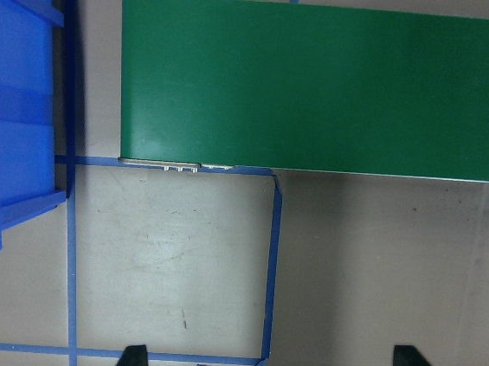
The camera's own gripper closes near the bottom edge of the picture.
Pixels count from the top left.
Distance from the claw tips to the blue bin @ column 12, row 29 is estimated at 36.0 cm.
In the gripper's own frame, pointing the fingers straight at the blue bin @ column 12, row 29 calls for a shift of 21.7 cm to the left and 19.3 cm up.
